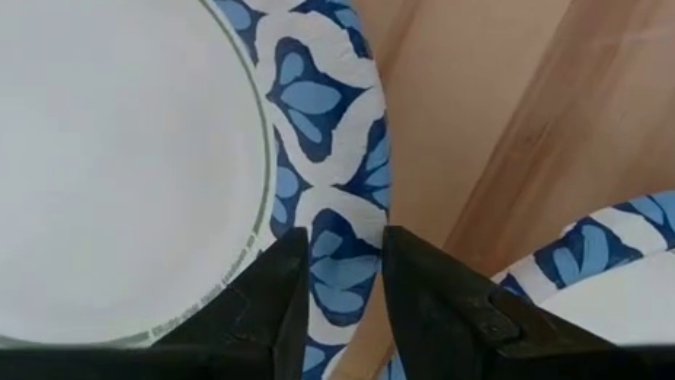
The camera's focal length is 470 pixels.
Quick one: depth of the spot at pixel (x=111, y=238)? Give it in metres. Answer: 0.132 m.
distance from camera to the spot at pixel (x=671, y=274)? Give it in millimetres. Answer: 174 mm.
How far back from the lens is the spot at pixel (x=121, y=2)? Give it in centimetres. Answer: 10.9 cm.
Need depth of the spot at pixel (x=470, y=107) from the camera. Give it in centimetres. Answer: 14.4 cm.
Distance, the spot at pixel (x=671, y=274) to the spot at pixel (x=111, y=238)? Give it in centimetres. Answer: 18.8 cm.
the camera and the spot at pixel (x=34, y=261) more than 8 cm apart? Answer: Yes.
